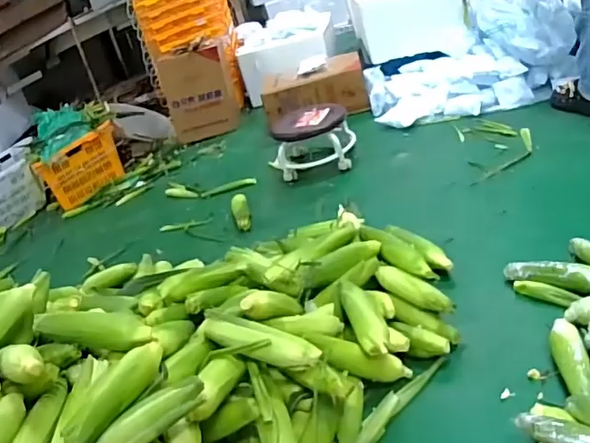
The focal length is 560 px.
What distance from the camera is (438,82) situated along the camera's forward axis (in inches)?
85.07

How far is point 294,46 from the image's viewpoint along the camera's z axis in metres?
2.584

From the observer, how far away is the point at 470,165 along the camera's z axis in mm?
1632

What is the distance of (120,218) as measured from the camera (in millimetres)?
2198
